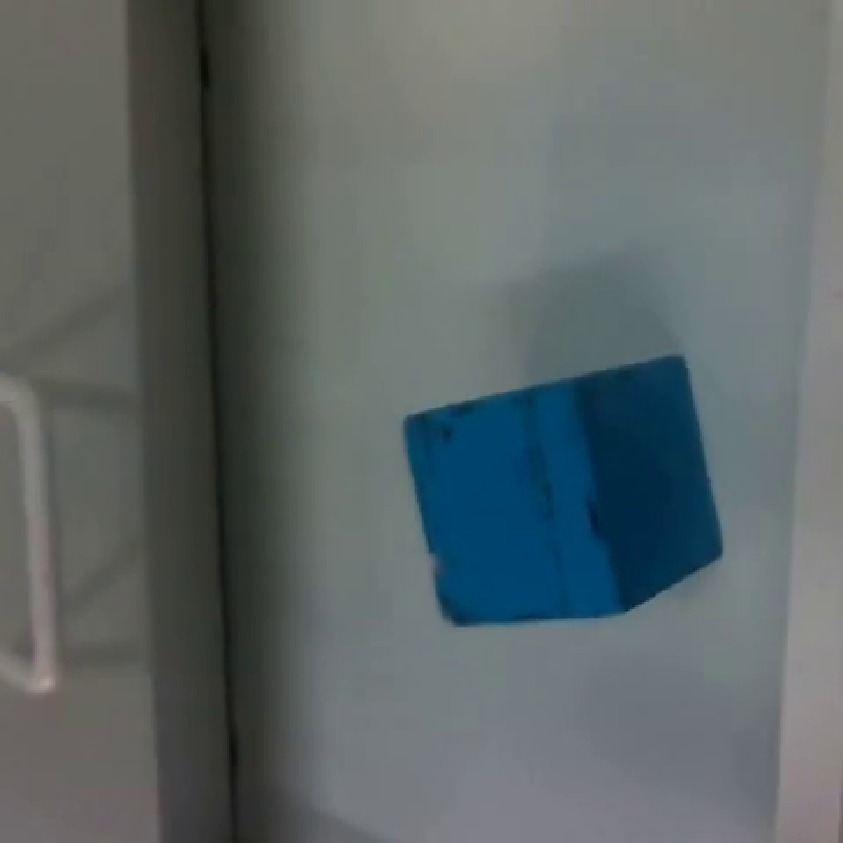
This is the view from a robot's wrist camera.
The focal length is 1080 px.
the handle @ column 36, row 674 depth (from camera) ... 247 mm
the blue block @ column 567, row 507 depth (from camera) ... 231 mm
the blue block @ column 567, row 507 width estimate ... 69 mm
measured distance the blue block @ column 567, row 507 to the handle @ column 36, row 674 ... 127 mm
